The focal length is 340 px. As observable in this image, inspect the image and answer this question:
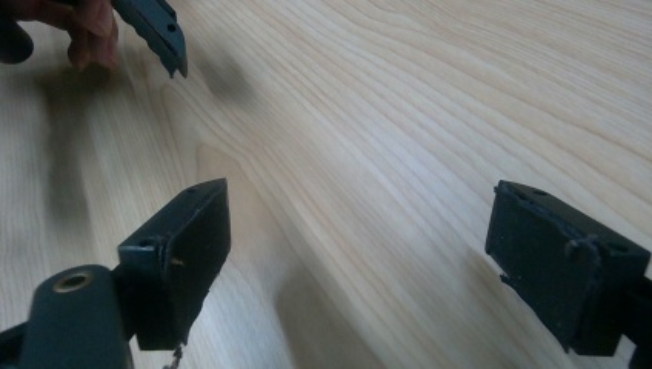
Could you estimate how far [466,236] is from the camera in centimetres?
11.3

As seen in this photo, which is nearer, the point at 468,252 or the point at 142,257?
the point at 142,257

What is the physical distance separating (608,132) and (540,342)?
0.274 ft

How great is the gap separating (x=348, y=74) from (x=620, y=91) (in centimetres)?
11.3

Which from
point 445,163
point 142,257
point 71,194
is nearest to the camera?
point 142,257

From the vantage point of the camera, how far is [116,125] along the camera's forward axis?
179 millimetres

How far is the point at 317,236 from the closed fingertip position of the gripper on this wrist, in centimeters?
2.0

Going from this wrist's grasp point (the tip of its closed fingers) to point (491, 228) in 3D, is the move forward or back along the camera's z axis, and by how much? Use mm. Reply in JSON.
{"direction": "back", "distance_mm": 23}

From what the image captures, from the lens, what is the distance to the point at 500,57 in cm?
15.4

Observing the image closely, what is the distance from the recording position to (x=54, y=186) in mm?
162

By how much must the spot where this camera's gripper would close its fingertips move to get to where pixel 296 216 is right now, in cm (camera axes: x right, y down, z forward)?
(-2.0, 0.6, 1.7)

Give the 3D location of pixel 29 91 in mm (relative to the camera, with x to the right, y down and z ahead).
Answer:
(-189, -59, 212)

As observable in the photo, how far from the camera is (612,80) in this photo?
0.136m

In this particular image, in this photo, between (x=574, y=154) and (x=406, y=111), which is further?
(x=406, y=111)

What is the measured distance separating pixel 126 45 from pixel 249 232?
0.583ft

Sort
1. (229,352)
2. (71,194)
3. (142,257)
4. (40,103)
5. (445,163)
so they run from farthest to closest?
(40,103) > (71,194) > (445,163) > (229,352) > (142,257)

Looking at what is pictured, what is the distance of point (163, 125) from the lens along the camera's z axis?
0.172 metres

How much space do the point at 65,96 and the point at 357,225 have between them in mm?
201

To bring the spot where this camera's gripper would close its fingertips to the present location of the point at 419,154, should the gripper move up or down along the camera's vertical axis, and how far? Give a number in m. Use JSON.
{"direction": "up", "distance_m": 0.018}

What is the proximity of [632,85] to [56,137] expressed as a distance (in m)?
0.276

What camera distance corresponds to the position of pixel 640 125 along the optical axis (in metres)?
0.123

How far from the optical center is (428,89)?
0.496 ft

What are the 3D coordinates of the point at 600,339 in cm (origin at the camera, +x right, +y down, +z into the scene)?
(5.3, 3.0, 6.4)

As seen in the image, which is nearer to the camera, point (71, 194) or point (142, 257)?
point (142, 257)

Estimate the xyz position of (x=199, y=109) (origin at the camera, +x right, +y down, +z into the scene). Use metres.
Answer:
(-0.065, -0.038, 0.173)

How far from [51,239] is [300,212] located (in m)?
0.112

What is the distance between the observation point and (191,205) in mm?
77
